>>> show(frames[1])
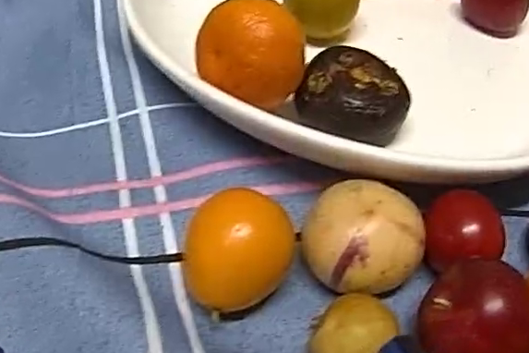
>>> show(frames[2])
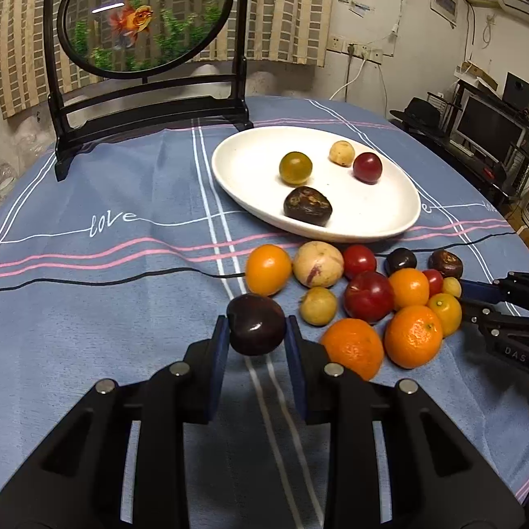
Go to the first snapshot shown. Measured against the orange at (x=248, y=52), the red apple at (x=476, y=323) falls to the right in the image.
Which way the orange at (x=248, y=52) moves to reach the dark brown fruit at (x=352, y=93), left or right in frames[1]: right.
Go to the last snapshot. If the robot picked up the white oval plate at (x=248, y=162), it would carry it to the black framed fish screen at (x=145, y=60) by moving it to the left in the frame.
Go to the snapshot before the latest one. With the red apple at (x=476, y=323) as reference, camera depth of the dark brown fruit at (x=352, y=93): farther.
